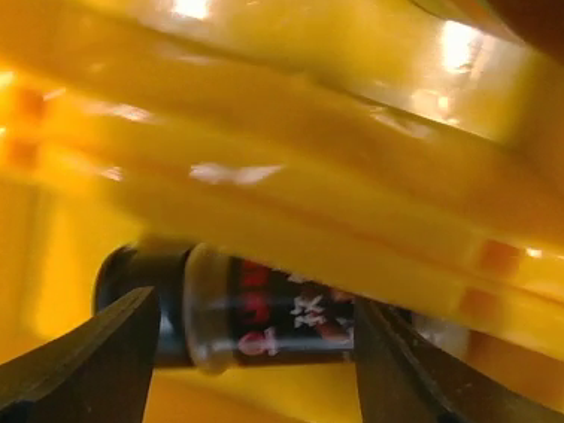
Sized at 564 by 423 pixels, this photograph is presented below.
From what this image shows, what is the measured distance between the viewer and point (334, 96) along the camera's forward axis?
0.17 meters

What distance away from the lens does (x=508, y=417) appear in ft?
0.24

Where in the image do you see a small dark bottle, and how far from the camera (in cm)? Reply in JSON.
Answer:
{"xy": [251, 319], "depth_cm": 16.0}

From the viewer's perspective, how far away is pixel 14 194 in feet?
0.59

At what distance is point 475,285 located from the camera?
0.350ft

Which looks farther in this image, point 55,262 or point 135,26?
point 55,262

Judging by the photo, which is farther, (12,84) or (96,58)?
(96,58)

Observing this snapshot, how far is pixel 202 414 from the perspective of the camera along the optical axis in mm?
207

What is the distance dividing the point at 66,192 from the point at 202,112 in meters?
0.03

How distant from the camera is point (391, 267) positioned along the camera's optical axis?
0.11m

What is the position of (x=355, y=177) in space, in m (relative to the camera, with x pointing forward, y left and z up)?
(0.103, -0.013, 0.006)

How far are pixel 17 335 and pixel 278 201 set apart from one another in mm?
152

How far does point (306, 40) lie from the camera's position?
0.554ft

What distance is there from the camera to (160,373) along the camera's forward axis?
8.57 inches

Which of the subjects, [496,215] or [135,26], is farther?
[135,26]

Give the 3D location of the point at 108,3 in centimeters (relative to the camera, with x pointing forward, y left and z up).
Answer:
(17.0, 5.0, 6.0)

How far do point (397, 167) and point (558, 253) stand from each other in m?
0.03

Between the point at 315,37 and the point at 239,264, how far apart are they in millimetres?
68
